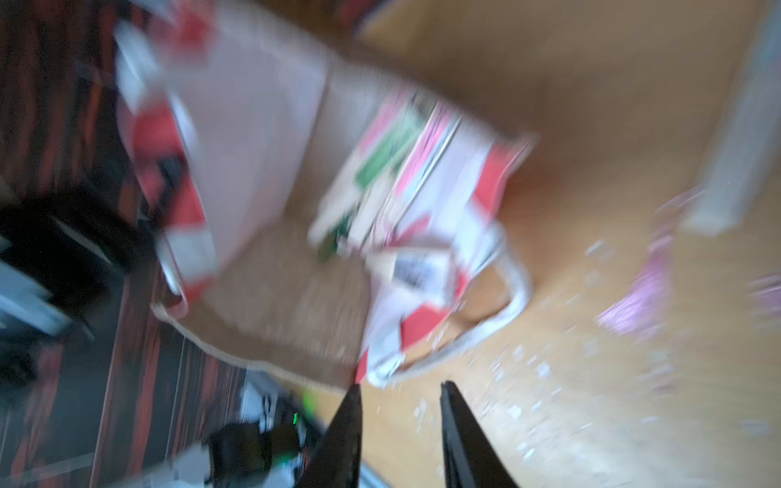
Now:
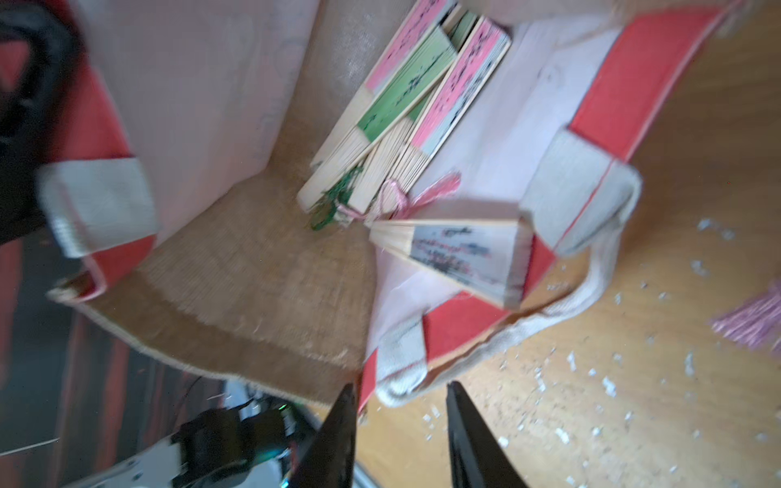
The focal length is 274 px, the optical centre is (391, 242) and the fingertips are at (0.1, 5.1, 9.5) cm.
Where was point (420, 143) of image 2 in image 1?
[400, 193]
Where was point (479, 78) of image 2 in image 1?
[437, 151]
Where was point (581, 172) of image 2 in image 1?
[477, 223]
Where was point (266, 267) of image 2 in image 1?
[284, 289]
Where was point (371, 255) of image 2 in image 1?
[366, 278]
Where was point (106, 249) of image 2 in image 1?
[189, 283]
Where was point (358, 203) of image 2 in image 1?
[356, 237]
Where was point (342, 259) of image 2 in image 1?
[343, 281]
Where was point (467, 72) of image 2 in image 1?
[428, 146]
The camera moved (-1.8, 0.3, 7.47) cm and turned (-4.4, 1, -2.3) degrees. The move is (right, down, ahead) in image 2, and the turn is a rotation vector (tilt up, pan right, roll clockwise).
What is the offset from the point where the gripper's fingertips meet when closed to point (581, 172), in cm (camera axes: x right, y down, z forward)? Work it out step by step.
Match in image 1: (477, 223)
Lens distortion: small
Without the rotation = (477, 223) rotated by (4.4, -1, 2.3) degrees = (474, 205)
Parallax in x = 474 − 581 = -107 px
Pixels from centre = 474 − 391 = 83 px
Depth = (focal length × move right − pixels from centre × move ahead) / parallax = (274 × (-1.8) − 83 × 7.47) / (-107) = (-493.2 − 620.01) / (-107) = -1113.21 / (-107) = 10.4 cm
Right of the camera ≈ 7.2 cm
Down from the camera ≈ -2.5 cm
Offset = (right, down, depth) − fingertips = (7.2, -2.5, 10.4) − (0.1, 5.1, 9.5) = (7.1, -7.6, 0.9) cm
Would the fingertips close on that exact spot? no
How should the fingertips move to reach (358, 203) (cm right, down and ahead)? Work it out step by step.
Match in image 1: (356, 237)
Lens distortion: small, but non-square pixels can throw off triangulation
Estimated depth ≈ 30.1 cm
Right of the camera ≈ -3.7 cm
Down from the camera ≈ -4.0 cm
Offset = (right, down, depth) − fingertips = (-3.7, -4.0, 30.1) − (0.1, 5.1, 9.5) = (-3.8, -9.1, 20.6) cm
Would the fingertips close on that exact spot? no
